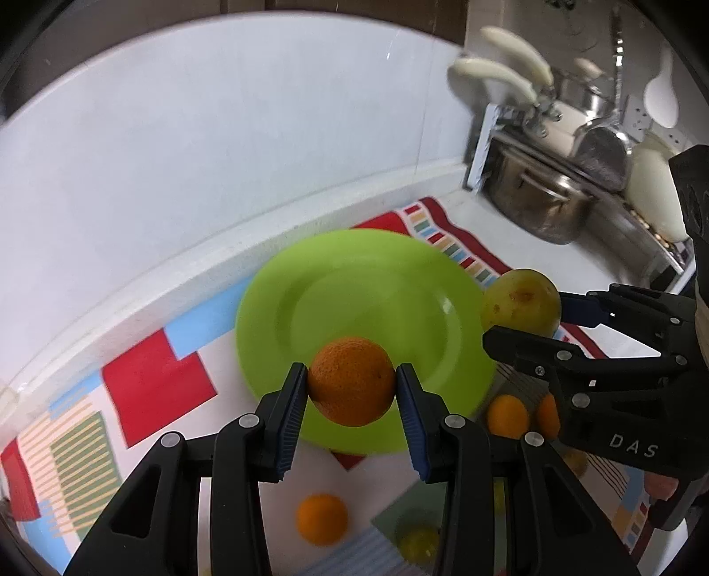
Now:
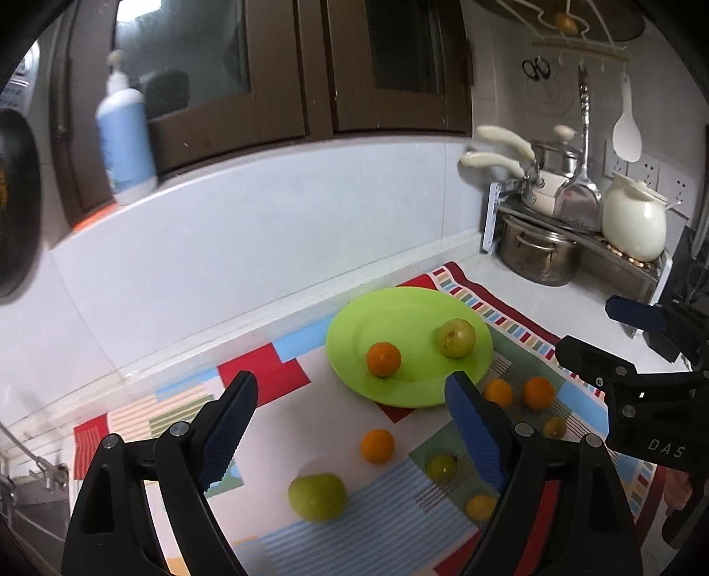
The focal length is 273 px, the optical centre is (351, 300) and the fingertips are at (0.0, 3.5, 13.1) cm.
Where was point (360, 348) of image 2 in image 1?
[291, 333]
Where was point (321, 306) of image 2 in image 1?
[233, 264]
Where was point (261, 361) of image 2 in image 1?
[151, 359]
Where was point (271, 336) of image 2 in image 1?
[163, 318]
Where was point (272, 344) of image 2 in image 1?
[164, 331]
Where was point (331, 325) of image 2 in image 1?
[244, 298]
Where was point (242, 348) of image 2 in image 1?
[127, 339]
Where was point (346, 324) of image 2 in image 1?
[270, 294]
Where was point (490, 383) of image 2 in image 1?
[495, 399]
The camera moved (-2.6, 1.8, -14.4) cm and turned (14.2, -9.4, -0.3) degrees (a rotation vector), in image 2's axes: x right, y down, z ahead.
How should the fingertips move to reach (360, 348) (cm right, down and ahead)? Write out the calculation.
Same point in image 1: (291, 333)
Lens distortion: small
With the camera's turn undone = (291, 333) rotated by (-14.2, 9.4, 0.3) degrees = (334, 404)
Disparity in y = 404 − 348 = 56 px
Pixels from centre = 404 − 300 = 104 px
Depth = (focal length × move down − pixels from centre × move ahead) / disparity = (273 × 1.8 − 104 × (-14.4)) / 56 = (491.4 − (-1497.6)) / 56 = 1989 / 56 = 35.5 cm
Right of the camera = (x − centre x) × depth / focal length = (360 − 351) × 35.5 / 273 = 1.2 cm
Down from the camera = (y − centre y) × depth / focal length = (348 − 300) × 35.5 / 273 = 6.2 cm
From the fingertips = (right, down, depth) − fingertips = (1.2, 6.2, 35.5) − (0.0, 3.5, 13.1) = (1.2, 2.7, 22.4) cm
Would closing now pinch that exact spot? no
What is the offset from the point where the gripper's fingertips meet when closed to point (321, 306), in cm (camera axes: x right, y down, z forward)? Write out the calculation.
Same point in image 1: (233, 264)
Lens distortion: too large to triangulate
Depth ≈ 39.4 cm
Right of the camera = (x − centre x) × depth / focal length = (321 − 351) × 39.4 / 273 = -4.3 cm
Down from the camera = (y − centre y) × depth / focal length = (306 − 300) × 39.4 / 273 = 0.9 cm
From the fingertips = (right, down, depth) − fingertips = (-4.3, 0.9, 39.4) − (0.0, 3.5, 13.1) = (-4.3, -2.6, 26.3) cm
Would closing now pinch that exact spot? no
